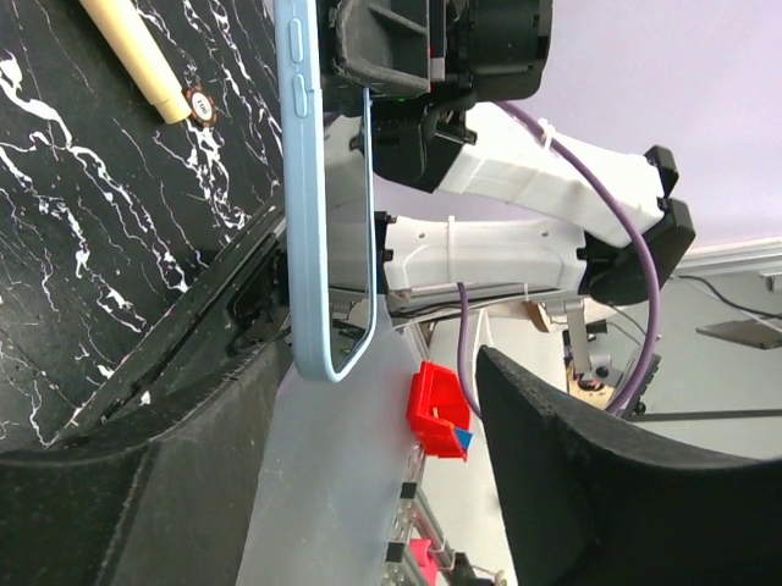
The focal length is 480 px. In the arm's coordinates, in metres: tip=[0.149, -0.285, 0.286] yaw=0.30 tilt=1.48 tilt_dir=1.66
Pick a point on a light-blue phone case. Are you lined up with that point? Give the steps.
Light-blue phone case: pixel (297, 55)
Going straight down, the gripper lands at: (340, 360)
Gap right in the picture ≈ -0.061 m
Gap up in the picture ≈ 0.062 m
Picture right, in the arm's axes = (cos(yaw), sin(yaw)) = (cos(0.30), sin(0.30)) = (0.955, 0.296)
Picture up, in the arm's axes = (-sin(yaw), cos(yaw)) = (-0.296, 0.955)
Move = gap right * picture right + gap up * picture up = -0.061 * (0.955, 0.296) + 0.062 * (-0.296, 0.955) = (-0.077, 0.041) m
Goal = tip + move = (0.149, -0.285) + (-0.077, 0.041) = (0.072, -0.244) m
Length of the move = sqrt((-0.077)^2 + 0.041^2) = 0.087 m
Lined up (within 0.02 m)? 0.087 >= 0.02, so no
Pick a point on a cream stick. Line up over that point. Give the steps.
Cream stick: pixel (117, 18)
Going straight down, the gripper lands at: (340, 360)
Gap right in the picture ≈ -0.001 m
Gap up in the picture ≈ 0.304 m
Picture right, in the arm's axes = (cos(yaw), sin(yaw)) = (cos(0.30), sin(0.30)) = (0.955, 0.296)
Picture up, in the arm's axes = (-sin(yaw), cos(yaw)) = (-0.296, 0.955)
Move = gap right * picture right + gap up * picture up = -0.001 * (0.955, 0.296) + 0.304 * (-0.296, 0.955) = (-0.091, 0.290) m
Goal = tip + move = (0.149, -0.285) + (-0.091, 0.290) = (0.058, 0.005) m
Length of the move = sqrt((-0.091)^2 + 0.290^2) = 0.304 m
Already lined up (within 0.02 m)? 0.304 >= 0.02, so no
